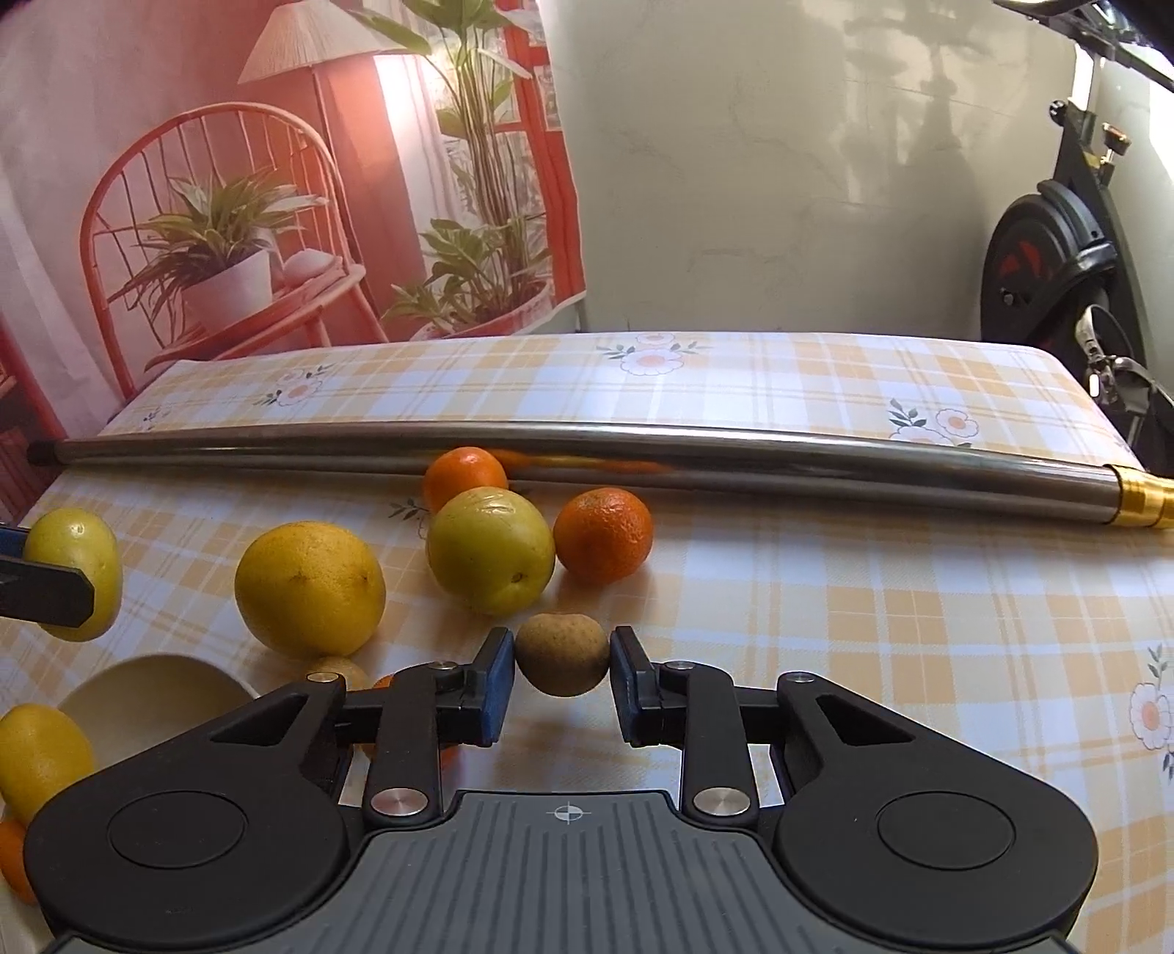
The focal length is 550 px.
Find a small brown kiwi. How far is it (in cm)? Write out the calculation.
Pixel: (563, 654)
Edge pixels: (562, 613), (562, 696)
Size in pixels = 696 - 613 = 83 px
Physical size ≈ 2.2 cm
Distance = focal length * physical size / size in pixels = 550 * 2.2 / 83 = 14.6 cm
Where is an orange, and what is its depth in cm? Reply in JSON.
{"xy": [604, 534], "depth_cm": 19.4}
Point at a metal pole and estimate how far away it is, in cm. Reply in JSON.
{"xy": [734, 456], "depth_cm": 21.7}
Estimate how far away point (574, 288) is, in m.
1.14
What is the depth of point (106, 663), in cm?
21.4
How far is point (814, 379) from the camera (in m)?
0.29
